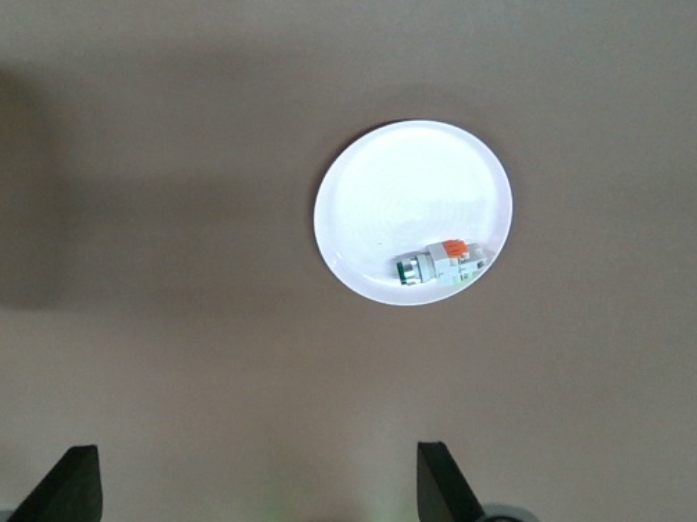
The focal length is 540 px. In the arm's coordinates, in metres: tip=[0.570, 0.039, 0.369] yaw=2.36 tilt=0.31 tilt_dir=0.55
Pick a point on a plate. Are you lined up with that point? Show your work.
Plate: pixel (417, 185)
Spot straight below the gripper: (307, 161)
Gap right in the image ≈ 0.104 m
Gap up in the image ≈ -0.021 m
Image right, in the arm's axes = (cos(yaw), sin(yaw)) = (cos(2.36), sin(2.36)) = (-0.710, 0.704)
Image up, in the arm's axes = (-sin(yaw), cos(yaw)) = (-0.704, -0.710)
Move = gap right × image right + gap up × image up = 0.104 × (-0.710, 0.704) + (-0.021) × (-0.704, -0.710) = (-0.059, 0.088) m
Goal = tip + move = (0.570, 0.039) + (-0.059, 0.088) = (0.511, 0.127) m
Length of the move = √((-0.059)² + 0.088²) = 0.106 m
Lined up (within 0.02 m)? 0.106 ≥ 0.02, so no
